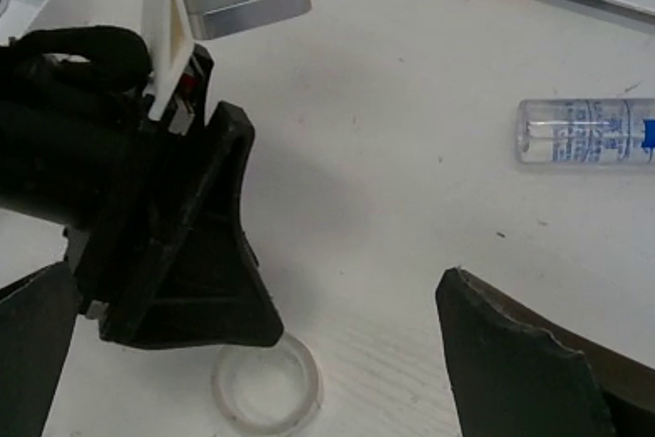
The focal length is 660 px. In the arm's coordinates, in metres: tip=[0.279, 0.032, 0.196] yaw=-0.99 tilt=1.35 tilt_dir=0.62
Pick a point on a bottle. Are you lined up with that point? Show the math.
Bottle: pixel (645, 129)
Where the gripper would land if lowered straight down: (331, 412)
Error right in the picture ≈ 0.155 m
Error up in the picture ≈ 0.122 m
Picture right, in the arm's axes = (cos(yaw), sin(yaw)) = (cos(-0.99), sin(-0.99)) = (0.549, -0.836)
Picture up, in the arm's axes = (-sin(yaw), cos(yaw)) = (0.836, 0.549)
Move = error right × picture right + error up × picture up = 0.155 × (0.549, -0.836) + 0.122 × (0.836, 0.549) = (0.187, -0.063) m
New position = tip + move = (0.279, 0.032) + (0.187, -0.063) = (0.466, -0.031) m
Distance to move = √(0.187² + (-0.063)²) = 0.197 m
Lined up (within 0.02 m)? 0.197 ≥ 0.02, so no
